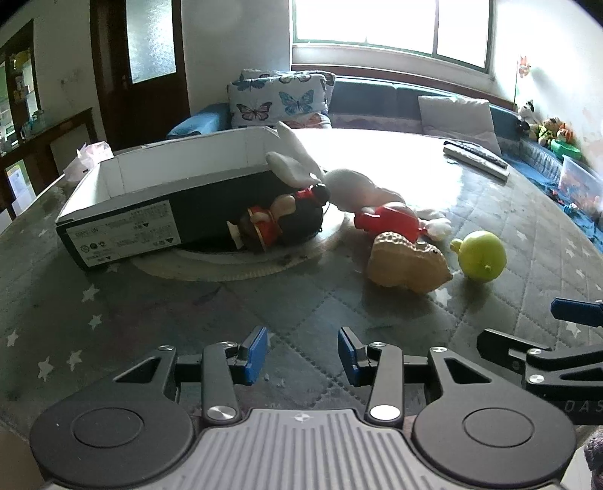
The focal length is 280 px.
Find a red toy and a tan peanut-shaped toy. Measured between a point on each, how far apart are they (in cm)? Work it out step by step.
Red toy: at (392, 219), depth ≈ 24.0 cm
Tan peanut-shaped toy: at (409, 262), depth ≈ 21.1 cm
Gap across the image ≈ 3.9 cm
Depth gap = 24.0 - 21.1 = 2.9 cm
Total distance = √(gap across the image² + depth gap²) = √(3.9² + 2.9²) = 4.9 cm
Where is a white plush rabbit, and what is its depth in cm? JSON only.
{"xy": [351, 185], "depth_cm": 28.0}
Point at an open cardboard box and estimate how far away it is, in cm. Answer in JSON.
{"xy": [124, 222], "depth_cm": 22.8}
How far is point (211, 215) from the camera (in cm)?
26.9
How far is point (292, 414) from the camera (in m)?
0.061
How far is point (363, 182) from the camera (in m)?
0.280
